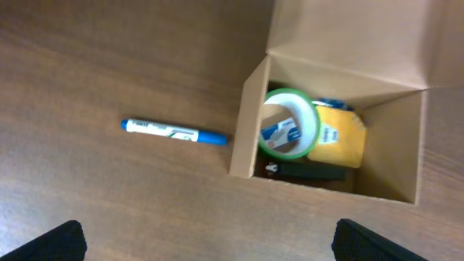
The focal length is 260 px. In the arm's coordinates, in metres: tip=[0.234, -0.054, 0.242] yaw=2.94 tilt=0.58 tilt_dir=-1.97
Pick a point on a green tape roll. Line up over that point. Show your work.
Green tape roll: pixel (288, 98)
Where the gripper would land: (187, 187)
Error right in the image ≈ 0.127 m
Error up in the image ≈ 0.118 m
Image right, in the arm's axes = (cos(yaw), sin(yaw)) = (cos(2.94), sin(2.94)) = (-0.980, 0.200)
Image up, in the arm's axes = (-sin(yaw), cos(yaw)) = (-0.200, -0.980)
Move = error right × image right + error up × image up = 0.127 × (-0.980, 0.200) + 0.118 × (-0.200, -0.980) = (-0.148, -0.090) m
Goal = tip + move = (0.234, -0.054) + (-0.148, -0.090) = (0.086, -0.144) m
Distance to move = √((-0.148)² + (-0.090)²) = 0.173 m
Lined up before the move (within 0.02 m)? 0.173 ≥ 0.02, so no
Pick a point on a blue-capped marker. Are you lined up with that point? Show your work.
Blue-capped marker: pixel (134, 125)
Where the gripper would land: (187, 187)
Error right in the image ≈ -0.070 m
Error up in the image ≈ 0.080 m
Image right, in the arm's axes = (cos(yaw), sin(yaw)) = (cos(2.94), sin(2.94)) = (-0.980, 0.200)
Image up, in the arm's axes = (-sin(yaw), cos(yaw)) = (-0.200, -0.980)
Move = error right × image right + error up × image up = -0.070 × (-0.980, 0.200) + 0.080 × (-0.200, -0.980) = (0.053, -0.092) m
Goal = tip + move = (0.234, -0.054) + (0.053, -0.092) = (0.287, -0.146) m
Distance to move = √(0.053² + (-0.092)²) = 0.106 m
Lined up (within 0.02 m)? 0.106 ≥ 0.02, so no
